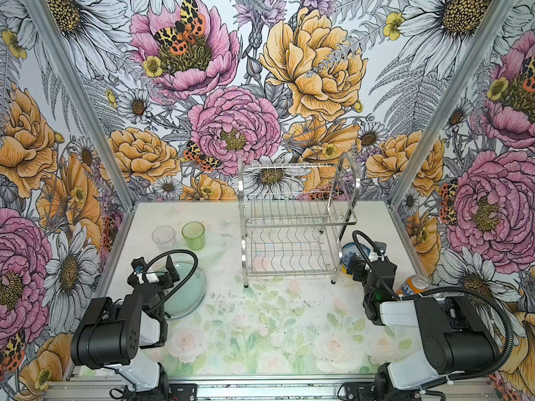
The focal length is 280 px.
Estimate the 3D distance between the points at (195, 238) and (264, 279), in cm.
28.5
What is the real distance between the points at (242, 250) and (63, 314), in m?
0.58
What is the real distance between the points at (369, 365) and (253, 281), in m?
0.43
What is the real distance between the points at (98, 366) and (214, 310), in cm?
45.6
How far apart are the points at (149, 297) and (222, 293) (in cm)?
30.6
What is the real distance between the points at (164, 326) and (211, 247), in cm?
41.5
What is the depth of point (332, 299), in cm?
95.4
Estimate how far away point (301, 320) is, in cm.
90.4
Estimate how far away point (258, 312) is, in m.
0.92
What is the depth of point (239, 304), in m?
0.94
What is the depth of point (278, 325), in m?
0.89
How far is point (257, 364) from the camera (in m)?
0.82
